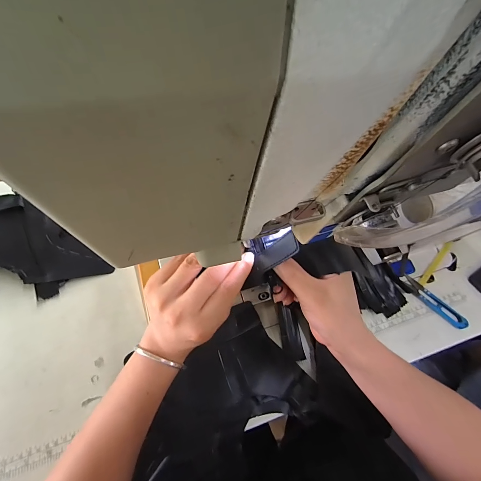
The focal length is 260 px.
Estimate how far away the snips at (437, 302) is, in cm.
44.9
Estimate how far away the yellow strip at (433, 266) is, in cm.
48.9
